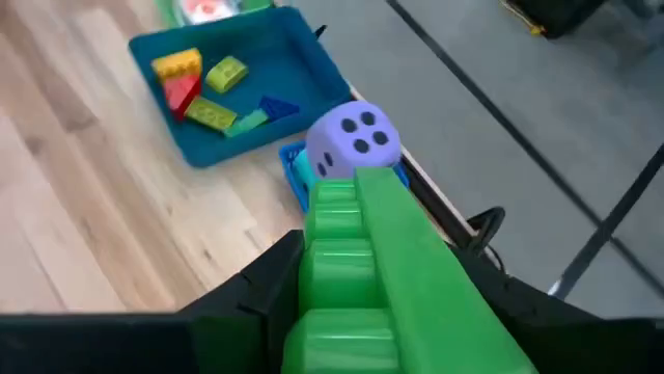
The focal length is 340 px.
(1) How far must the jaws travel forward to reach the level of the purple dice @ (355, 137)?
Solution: 24.7 centimeters
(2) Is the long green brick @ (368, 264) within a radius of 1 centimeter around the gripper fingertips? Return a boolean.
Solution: false
